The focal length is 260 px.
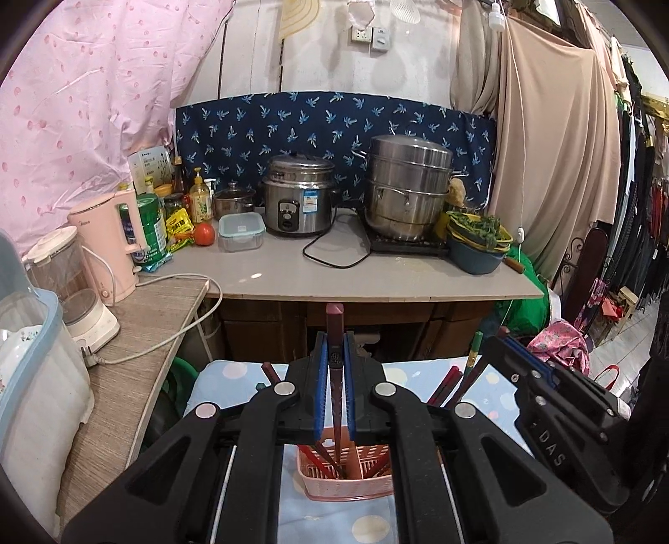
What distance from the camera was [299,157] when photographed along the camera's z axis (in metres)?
0.809

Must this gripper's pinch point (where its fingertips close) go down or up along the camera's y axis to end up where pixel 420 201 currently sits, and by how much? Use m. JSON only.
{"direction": "up", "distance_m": 0.246}

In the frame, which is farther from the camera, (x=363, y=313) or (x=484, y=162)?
(x=484, y=162)

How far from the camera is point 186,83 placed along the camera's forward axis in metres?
0.738

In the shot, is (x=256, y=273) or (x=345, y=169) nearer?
(x=256, y=273)

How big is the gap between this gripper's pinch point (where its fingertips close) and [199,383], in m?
0.415

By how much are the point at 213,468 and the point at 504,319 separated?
3.682 feet

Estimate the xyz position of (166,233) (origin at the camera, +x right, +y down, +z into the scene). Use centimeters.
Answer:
(-60.6, -13.7, 77.4)

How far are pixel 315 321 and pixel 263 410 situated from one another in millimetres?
719

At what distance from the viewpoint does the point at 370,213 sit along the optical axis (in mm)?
836

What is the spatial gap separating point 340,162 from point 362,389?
105.3 centimetres

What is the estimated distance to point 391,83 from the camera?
36.13 inches

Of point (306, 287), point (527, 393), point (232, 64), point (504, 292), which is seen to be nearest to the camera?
point (527, 393)

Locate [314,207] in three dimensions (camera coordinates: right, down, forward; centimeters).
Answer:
(-6.9, -20.9, 81.8)

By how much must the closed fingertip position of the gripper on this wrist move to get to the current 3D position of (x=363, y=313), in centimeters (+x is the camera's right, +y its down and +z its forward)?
(8.4, 9.3, 64.1)

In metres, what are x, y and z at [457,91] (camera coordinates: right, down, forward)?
(0.581, -0.858, 0.903)

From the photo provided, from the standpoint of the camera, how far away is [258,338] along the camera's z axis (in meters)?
0.823

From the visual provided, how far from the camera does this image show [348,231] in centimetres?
95.4

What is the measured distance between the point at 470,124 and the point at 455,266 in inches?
26.52

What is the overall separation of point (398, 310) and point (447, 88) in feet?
3.546

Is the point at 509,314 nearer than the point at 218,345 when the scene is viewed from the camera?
No

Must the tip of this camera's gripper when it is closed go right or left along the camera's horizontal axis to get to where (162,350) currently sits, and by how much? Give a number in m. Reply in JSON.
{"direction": "left", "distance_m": 0.313}

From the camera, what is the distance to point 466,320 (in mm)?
872

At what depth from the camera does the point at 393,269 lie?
2.425 ft

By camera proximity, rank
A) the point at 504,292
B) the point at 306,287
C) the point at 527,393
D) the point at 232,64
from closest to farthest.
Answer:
the point at 527,393 < the point at 306,287 < the point at 504,292 < the point at 232,64

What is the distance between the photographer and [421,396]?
0.411 meters

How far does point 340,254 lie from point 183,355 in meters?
0.577
